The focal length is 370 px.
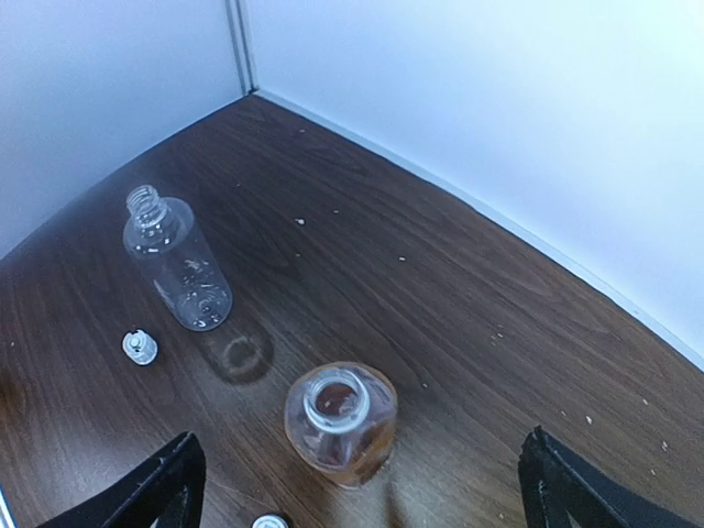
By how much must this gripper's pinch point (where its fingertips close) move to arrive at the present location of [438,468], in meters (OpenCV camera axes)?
(0.071, 0.131, 0.203)

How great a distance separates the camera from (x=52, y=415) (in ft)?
0.994

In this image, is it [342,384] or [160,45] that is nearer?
[342,384]

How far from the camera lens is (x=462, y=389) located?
34.0 cm

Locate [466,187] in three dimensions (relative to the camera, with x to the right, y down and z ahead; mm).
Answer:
(157, -107, 515)

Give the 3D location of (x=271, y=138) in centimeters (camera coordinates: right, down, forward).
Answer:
(-14.5, -20.7, 59.1)

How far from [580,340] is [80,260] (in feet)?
2.177

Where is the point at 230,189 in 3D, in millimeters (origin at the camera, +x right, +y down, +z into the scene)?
(-184, -104, 513)

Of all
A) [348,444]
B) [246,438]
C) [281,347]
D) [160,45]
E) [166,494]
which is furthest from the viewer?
[160,45]

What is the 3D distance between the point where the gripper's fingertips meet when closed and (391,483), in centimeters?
24.3

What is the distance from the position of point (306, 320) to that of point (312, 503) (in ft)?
0.610

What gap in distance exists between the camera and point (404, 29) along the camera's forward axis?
0.415m

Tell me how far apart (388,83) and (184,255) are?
0.369 metres

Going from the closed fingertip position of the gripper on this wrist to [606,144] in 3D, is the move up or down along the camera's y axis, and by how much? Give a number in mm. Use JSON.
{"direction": "up", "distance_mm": 180}

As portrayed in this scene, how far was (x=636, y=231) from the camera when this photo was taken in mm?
350

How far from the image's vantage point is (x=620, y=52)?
25.6 cm

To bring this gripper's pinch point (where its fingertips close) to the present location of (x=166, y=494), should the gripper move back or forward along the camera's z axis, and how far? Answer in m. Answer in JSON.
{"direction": "back", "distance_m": 0.023}

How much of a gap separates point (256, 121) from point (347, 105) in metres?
0.172

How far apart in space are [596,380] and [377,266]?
0.933 ft

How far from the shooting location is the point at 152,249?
0.274 meters

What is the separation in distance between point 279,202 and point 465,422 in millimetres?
356

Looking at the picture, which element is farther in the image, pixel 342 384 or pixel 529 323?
pixel 529 323

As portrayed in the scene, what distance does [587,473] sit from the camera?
63 millimetres

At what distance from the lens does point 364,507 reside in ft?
0.903

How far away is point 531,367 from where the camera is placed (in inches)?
13.81

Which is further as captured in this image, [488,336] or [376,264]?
[376,264]

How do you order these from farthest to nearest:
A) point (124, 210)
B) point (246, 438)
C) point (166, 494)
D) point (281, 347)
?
point (124, 210) → point (281, 347) → point (246, 438) → point (166, 494)
